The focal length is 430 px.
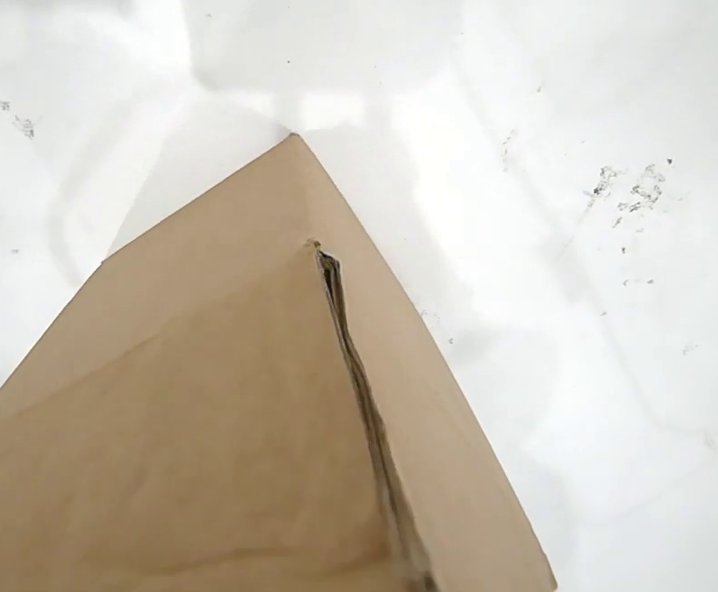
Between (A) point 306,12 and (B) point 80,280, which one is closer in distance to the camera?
(A) point 306,12

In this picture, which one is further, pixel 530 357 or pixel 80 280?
pixel 530 357

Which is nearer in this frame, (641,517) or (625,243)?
(625,243)

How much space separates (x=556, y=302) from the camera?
0.573 ft

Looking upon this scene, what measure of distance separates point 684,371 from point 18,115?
0.870ft

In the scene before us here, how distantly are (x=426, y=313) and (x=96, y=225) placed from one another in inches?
4.75

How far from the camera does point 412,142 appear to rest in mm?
133

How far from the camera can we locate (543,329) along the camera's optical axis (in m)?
0.180

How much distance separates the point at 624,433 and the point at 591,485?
0.035m

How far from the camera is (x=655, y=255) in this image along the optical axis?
17.0 cm

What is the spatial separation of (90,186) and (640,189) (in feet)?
0.589

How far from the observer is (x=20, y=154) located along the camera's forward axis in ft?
0.362

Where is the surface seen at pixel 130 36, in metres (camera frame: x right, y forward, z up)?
(-0.063, 0.101, 0.071)

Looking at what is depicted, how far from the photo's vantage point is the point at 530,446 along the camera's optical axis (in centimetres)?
21.6

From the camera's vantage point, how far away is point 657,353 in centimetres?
19.6

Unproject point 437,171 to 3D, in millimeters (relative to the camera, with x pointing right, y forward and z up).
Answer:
(22, 139, 38)

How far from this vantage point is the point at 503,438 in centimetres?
21.1
